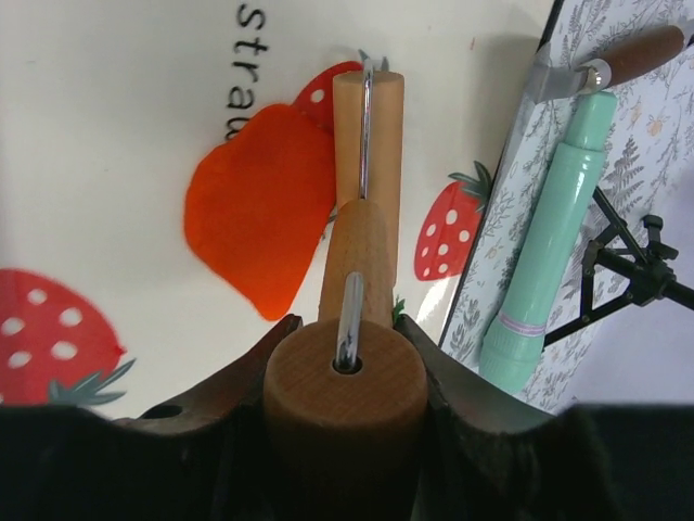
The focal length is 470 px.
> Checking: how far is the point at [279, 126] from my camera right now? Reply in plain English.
It's about 8 inches away.
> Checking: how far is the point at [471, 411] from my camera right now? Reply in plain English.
It's about 3 inches away.
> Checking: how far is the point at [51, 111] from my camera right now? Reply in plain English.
It's about 6 inches away.
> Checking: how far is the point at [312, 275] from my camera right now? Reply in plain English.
It's about 10 inches away.
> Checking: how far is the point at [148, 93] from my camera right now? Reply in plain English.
It's about 7 inches away.
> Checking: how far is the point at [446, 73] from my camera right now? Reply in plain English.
It's about 10 inches away.
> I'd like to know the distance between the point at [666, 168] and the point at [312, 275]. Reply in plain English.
Best guess: 15 inches.
